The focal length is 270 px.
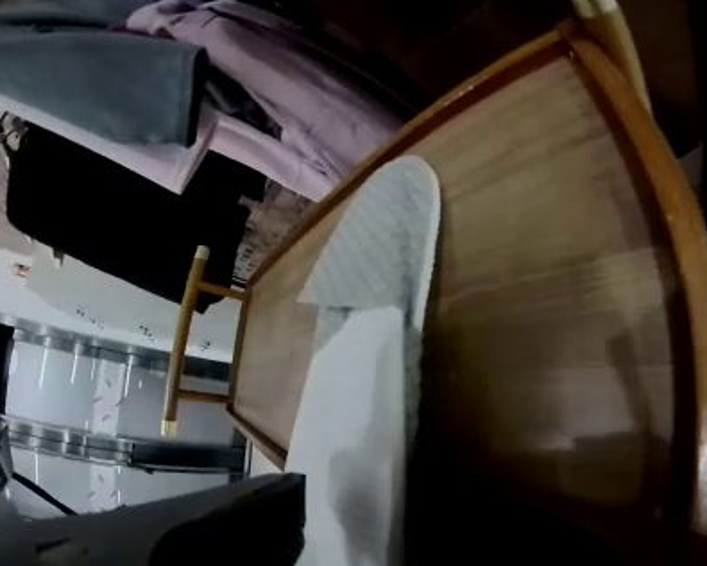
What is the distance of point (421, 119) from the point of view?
199 mm

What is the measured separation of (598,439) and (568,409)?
0.02 meters

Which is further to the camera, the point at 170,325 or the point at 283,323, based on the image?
the point at 170,325

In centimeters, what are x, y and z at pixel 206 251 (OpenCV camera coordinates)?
(-32.3, -7.8, 58.2)

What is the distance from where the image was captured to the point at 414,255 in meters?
0.16

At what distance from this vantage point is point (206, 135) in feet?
1.00

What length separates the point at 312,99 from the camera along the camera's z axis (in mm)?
310

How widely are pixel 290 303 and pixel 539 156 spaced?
1.009 feet

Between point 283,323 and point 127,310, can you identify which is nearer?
point 283,323

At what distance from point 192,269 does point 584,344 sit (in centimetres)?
64.0

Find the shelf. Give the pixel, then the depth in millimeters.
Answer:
(575,248), 91 millimeters

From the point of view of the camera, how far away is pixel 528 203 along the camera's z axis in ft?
0.38

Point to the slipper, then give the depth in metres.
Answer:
(371, 337), 0.139 metres

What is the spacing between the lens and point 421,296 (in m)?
0.14

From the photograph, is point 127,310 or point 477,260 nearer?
point 477,260

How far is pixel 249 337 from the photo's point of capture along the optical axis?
1.652ft

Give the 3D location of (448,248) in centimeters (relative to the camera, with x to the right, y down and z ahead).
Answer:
(5.3, -2.1, 14.9)

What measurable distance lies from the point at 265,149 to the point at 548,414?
504 mm

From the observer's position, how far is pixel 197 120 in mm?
264
